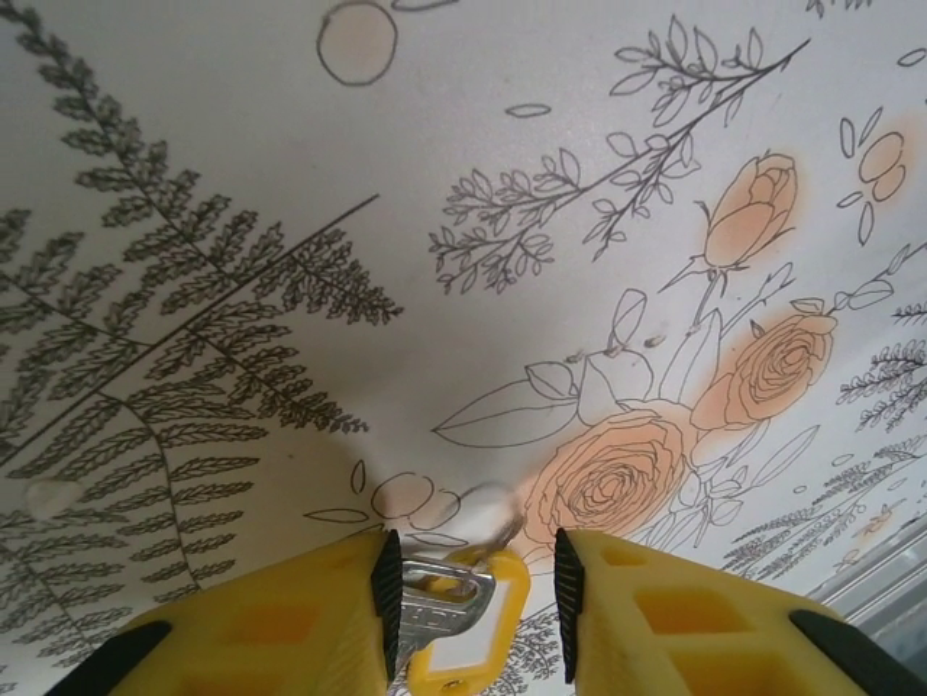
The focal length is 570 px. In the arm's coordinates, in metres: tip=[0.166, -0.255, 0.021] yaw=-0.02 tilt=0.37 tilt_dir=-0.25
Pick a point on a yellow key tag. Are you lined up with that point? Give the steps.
Yellow key tag: at (510, 593)
Spot straight below the gripper: (459, 513)
Gap right in the image ≈ 0.009 m
Gap up in the image ≈ -0.024 m
Image right, in the arm's axes = (cos(yaw), sin(yaw)) = (cos(-0.02), sin(-0.02)) = (1.000, -0.020)
Image up, in the arm's axes = (-sin(yaw), cos(yaw)) = (0.020, 1.000)
Move = gap right · image right + gap up · image up = 0.009 · (1.000, -0.020) + (-0.024) · (0.020, 1.000) = (0.009, -0.024) m
New position = tip + move = (0.166, -0.255) + (0.009, -0.024) = (0.175, -0.279) m
Distance to move = √(0.009² + (-0.024)²) = 0.026 m
Lined up (within 0.02 m)? 0.026 ≥ 0.02, so no
